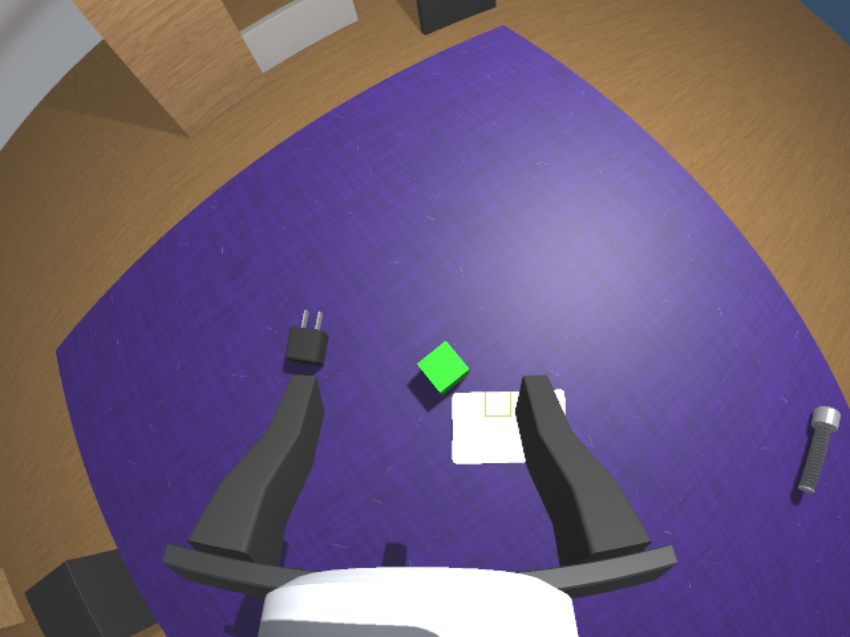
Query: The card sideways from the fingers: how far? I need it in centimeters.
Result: 4.9 centimeters to the right
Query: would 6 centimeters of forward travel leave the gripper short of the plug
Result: Yes
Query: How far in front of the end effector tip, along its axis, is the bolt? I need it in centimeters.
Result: 2.1 centimeters
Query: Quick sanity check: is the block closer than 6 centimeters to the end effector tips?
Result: No
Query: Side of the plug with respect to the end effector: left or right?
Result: Left
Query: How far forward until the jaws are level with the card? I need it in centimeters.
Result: 9.6 centimeters
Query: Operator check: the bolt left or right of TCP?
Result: Right
